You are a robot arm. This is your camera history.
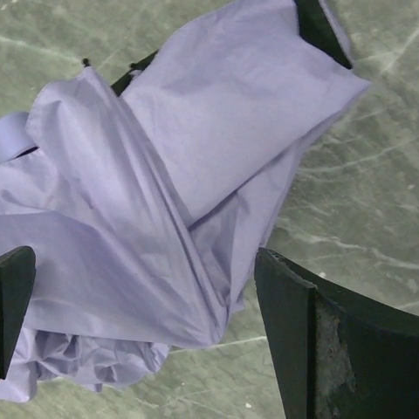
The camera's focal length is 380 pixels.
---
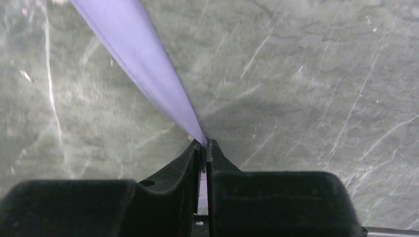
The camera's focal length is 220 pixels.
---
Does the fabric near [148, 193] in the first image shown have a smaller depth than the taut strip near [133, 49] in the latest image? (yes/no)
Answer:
no
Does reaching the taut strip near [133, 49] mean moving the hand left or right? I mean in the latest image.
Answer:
left
